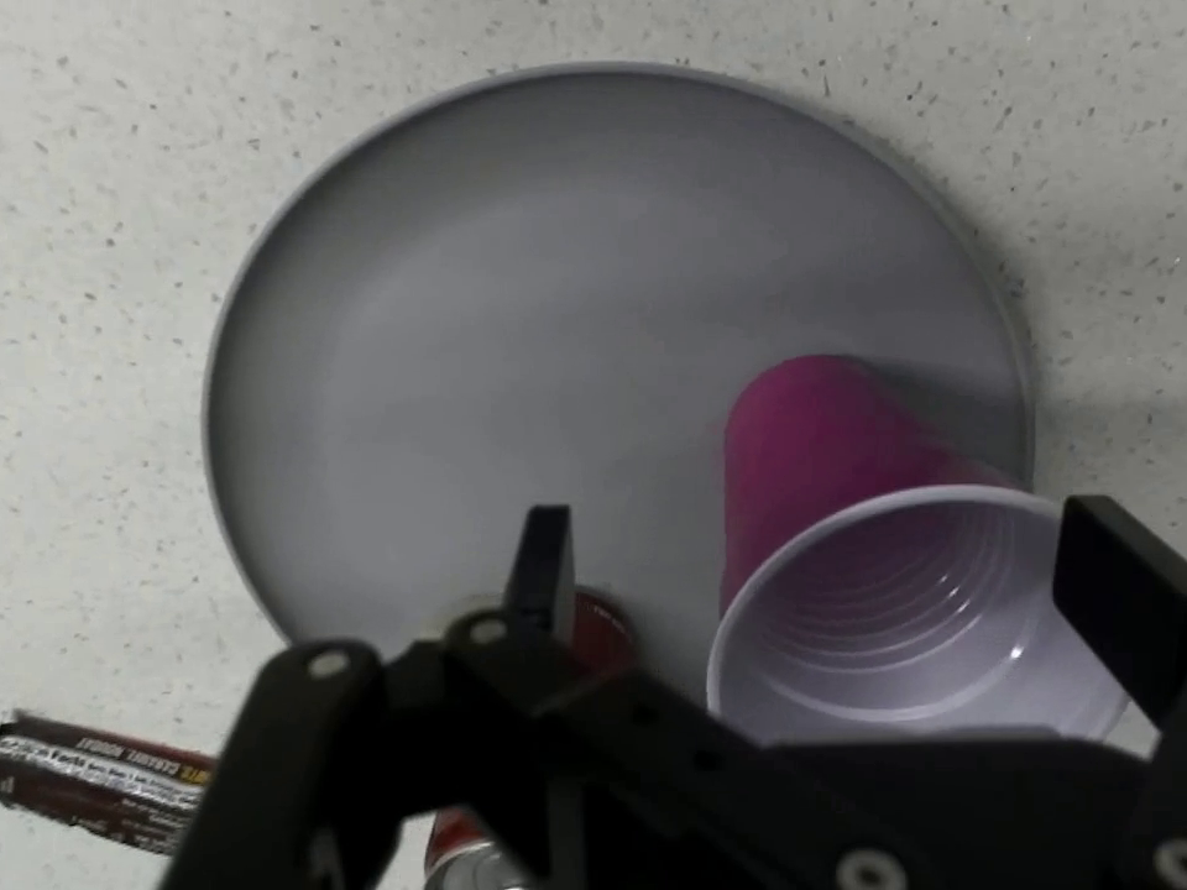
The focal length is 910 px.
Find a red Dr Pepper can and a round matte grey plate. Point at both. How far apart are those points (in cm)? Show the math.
Red Dr Pepper can: pixel (613, 644), depth: about 32.6 cm
Round matte grey plate: pixel (602, 233), depth: about 27.1 cm
Difference across the image: about 13.5 cm
Depth difference = 32.6 - 27.1 = 5.5 cm
Distance = sqrt(difference across the image^2 + depth difference^2) = sqrt(13.5^2 + 5.5^2) = 14.6 cm
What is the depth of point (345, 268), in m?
0.277
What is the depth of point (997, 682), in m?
0.211
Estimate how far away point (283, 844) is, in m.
0.082
